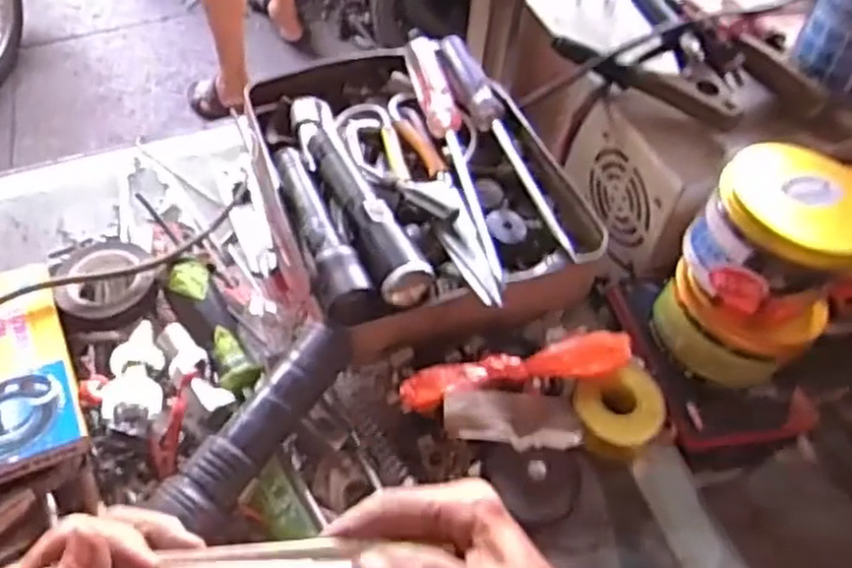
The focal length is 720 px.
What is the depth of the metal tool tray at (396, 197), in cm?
52.2
